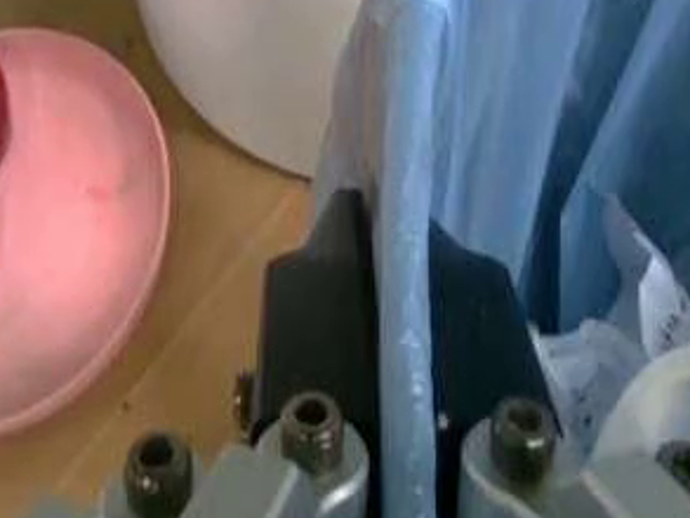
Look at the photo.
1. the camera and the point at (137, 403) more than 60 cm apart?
No.
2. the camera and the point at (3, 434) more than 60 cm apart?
No.
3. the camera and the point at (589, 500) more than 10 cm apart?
No.
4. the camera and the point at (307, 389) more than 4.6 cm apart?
Yes.
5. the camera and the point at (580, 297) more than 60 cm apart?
No.
